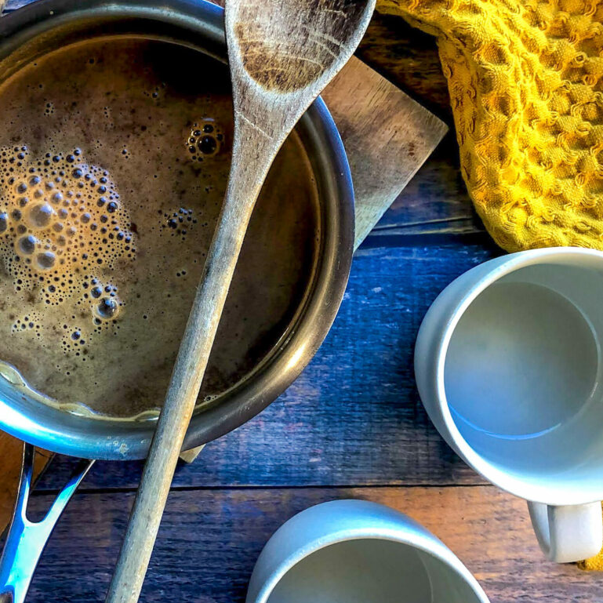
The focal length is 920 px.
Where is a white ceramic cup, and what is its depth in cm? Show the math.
Position in the image: (557, 383)
Edges: (506, 256), (601, 548)
Size in pixels = √((601 − 506)² + (548 − 256)²) = 307 px
Physical size ≈ 11.6 cm
Depth = focal length × physical size / size in pixels = 920 × 11.6 / 307 = 34.8 cm
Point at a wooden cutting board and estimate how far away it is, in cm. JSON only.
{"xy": [375, 181], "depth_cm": 35.8}
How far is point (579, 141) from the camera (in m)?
0.366
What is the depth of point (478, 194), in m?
0.358
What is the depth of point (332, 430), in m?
0.368
